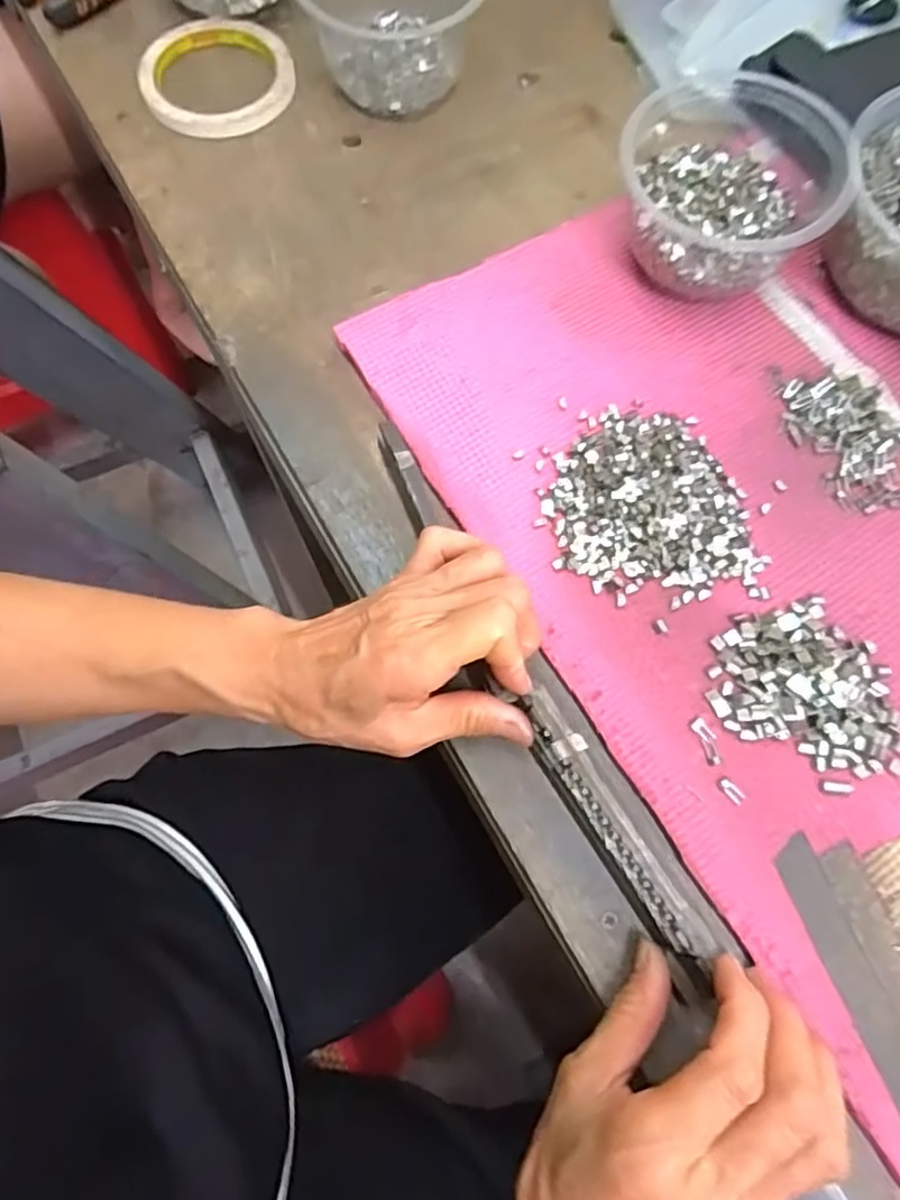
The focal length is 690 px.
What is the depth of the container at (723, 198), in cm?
37.5
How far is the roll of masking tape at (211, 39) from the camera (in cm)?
45.3
